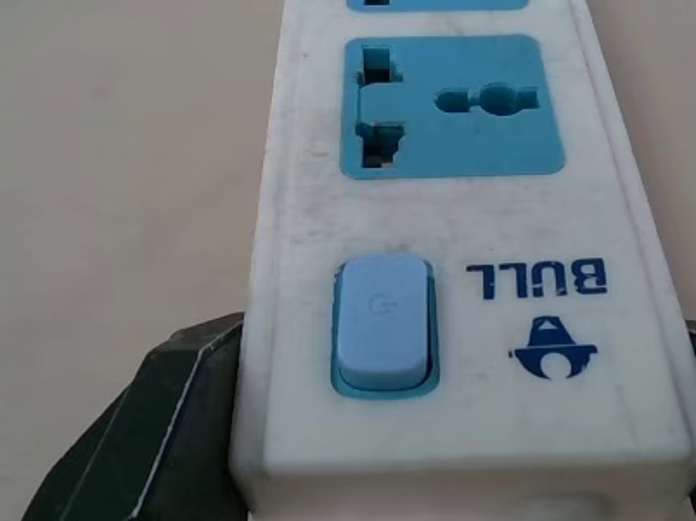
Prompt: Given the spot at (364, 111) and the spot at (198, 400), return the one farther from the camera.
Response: The spot at (364, 111)

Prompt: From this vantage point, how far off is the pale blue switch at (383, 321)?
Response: About 3.1 inches

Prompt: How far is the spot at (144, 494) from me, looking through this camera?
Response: About 2.4 inches

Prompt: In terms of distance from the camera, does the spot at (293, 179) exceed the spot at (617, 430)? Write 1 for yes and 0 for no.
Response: 1

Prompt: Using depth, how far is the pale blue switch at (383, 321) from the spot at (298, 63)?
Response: About 2.1 inches

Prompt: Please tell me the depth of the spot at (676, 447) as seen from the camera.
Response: About 2.8 inches

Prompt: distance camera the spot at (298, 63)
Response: About 4.5 inches

